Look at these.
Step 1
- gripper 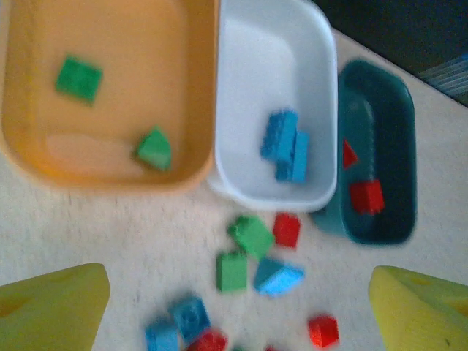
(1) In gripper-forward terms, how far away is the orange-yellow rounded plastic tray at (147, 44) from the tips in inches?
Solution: 10.2 in
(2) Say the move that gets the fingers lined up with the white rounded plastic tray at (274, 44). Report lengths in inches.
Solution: right by 1.8 in, then up by 2.2 in
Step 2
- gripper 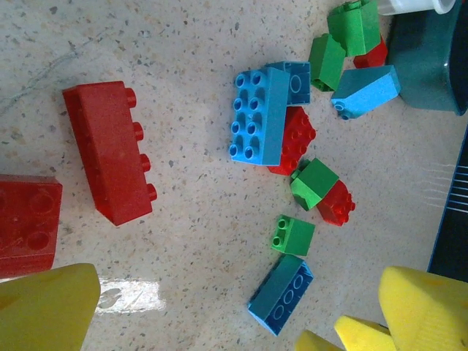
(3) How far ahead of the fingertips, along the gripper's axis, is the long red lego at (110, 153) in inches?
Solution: 1.8 in
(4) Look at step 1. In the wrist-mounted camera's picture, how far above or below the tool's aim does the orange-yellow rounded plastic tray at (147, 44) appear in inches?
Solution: up by 2.4 in
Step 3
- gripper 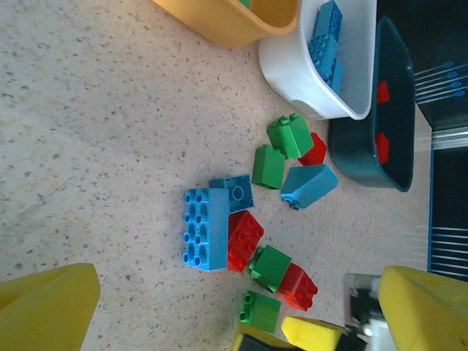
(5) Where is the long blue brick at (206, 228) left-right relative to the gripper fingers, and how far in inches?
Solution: left by 1.0 in
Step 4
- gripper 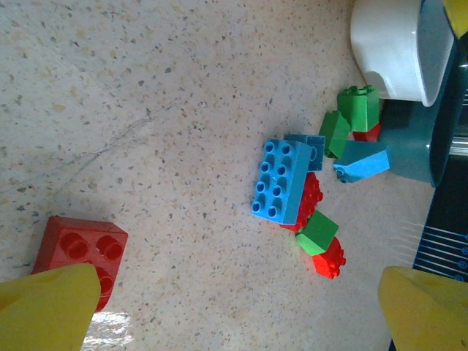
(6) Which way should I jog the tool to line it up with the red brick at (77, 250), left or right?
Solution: left
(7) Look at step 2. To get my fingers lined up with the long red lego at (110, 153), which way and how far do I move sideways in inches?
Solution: left by 2.2 in
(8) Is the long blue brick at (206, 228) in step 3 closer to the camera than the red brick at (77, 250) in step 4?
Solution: no
